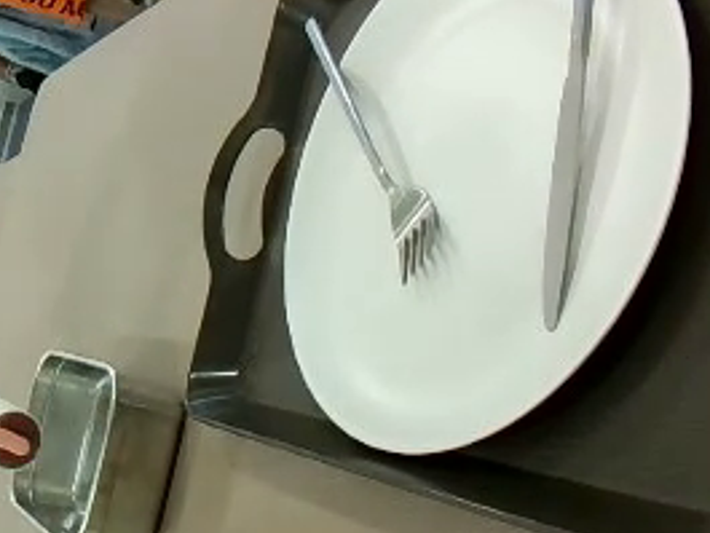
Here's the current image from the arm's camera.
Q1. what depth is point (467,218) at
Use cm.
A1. 43.4 centimetres, roughly.

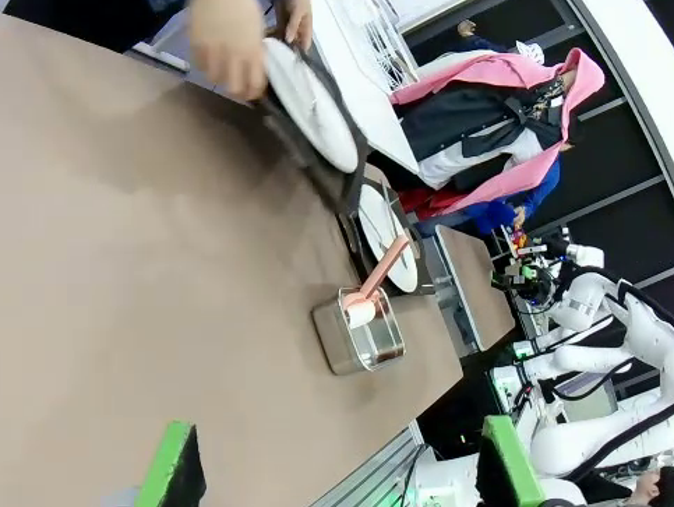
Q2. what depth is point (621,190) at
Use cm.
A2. 353.3 centimetres, roughly.

